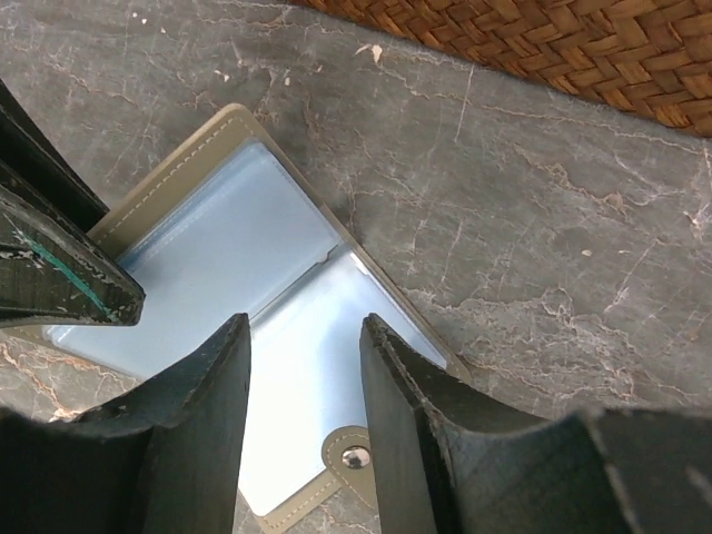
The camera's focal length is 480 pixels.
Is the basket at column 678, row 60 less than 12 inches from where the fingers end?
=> yes
